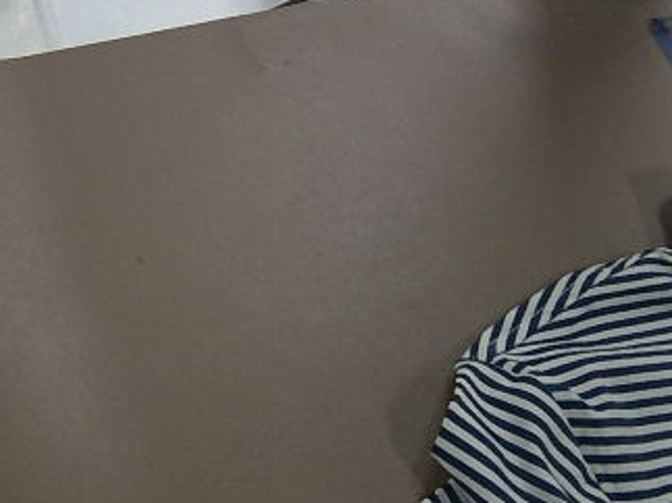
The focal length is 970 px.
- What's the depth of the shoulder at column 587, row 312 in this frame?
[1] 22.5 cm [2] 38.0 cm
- 2
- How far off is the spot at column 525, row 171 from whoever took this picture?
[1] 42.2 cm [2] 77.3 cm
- 1
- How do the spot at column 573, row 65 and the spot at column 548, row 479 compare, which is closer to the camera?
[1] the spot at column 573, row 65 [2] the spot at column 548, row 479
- 2
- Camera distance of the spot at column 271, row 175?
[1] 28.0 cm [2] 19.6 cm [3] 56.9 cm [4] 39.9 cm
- 4
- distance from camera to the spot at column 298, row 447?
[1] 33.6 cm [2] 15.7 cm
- 1
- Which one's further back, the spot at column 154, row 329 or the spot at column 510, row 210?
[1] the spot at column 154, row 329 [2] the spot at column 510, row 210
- 2
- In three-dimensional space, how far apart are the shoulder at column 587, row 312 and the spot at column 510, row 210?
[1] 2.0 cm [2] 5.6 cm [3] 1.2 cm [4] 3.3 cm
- 2
